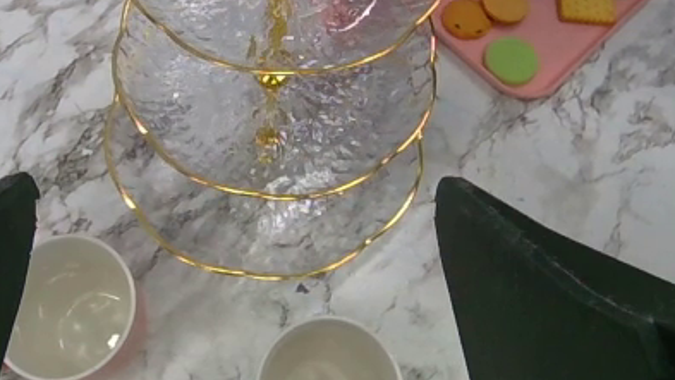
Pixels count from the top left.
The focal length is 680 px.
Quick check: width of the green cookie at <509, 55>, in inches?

1.8

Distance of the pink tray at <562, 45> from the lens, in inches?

22.8

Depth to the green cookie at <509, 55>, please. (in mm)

568

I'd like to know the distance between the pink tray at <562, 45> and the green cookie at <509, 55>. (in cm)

5.2

